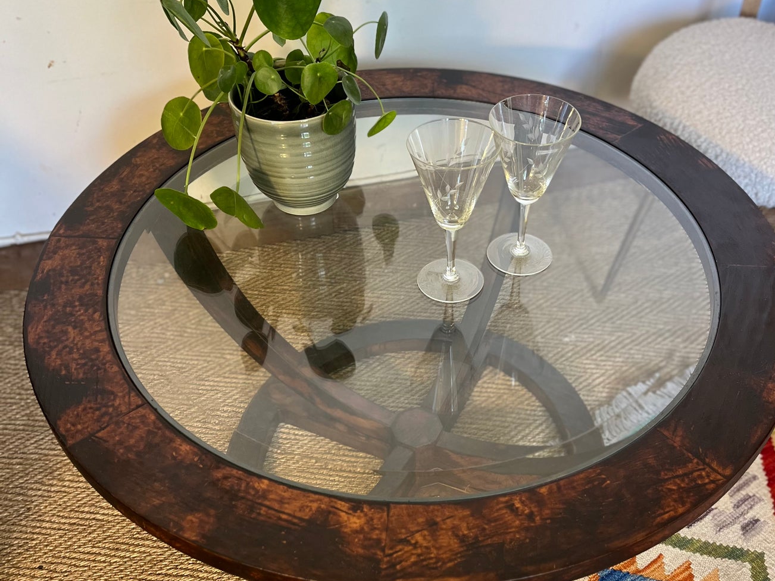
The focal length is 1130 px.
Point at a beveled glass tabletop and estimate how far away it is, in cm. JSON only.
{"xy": [397, 355], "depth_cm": 104.5}
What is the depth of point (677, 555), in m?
1.375
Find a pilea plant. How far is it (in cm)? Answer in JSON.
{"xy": [258, 69], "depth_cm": 108.3}
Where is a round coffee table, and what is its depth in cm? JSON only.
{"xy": [408, 385], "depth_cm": 101.5}
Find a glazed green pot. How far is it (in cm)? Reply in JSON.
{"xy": [296, 162], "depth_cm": 113.4}
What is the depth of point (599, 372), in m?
1.034
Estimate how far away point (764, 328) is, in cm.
103.7
